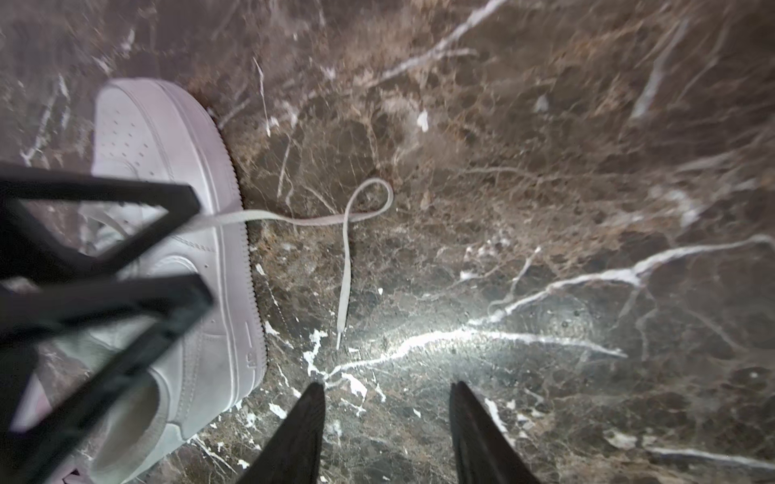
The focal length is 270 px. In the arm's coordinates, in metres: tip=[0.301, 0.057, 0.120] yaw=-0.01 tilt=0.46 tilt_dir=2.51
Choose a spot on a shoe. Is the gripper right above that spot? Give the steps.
Shoe: pixel (157, 138)
Spot straight below the gripper: (441, 285)
Offset right in the image ~ -0.210 m
Offset up in the image ~ 0.101 m
Image right, in the arm's axes = (cos(yaw), sin(yaw)) = (cos(-0.01), sin(-0.01)) = (1.000, -0.010)
Image up, in the arm's axes = (-sin(yaw), cos(yaw)) = (0.010, 1.000)
Move = offset right * image right + offset up * image up = -0.210 * (1.000, -0.010) + 0.101 * (0.010, 1.000) = (-0.209, 0.103) m
Goal = tip + move = (0.301, 0.057) + (-0.209, 0.103) = (0.092, 0.160) m
Length of the move = sqrt((-0.209)**2 + 0.103**2) = 0.233 m
Lined up (within 0.02 m)? 0.233 >= 0.02, so no
